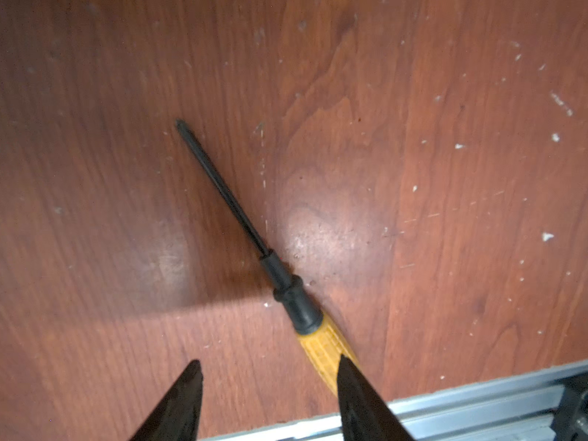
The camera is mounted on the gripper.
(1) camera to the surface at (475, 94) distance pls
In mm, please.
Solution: ~128 mm
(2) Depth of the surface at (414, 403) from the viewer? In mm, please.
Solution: ~184 mm
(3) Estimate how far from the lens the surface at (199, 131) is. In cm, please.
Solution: ~10.4 cm
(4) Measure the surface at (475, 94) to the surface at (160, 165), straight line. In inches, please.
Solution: ~6.0 in
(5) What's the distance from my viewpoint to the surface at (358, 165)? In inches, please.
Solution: ~4.9 in
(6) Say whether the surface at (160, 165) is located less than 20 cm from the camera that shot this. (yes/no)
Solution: yes
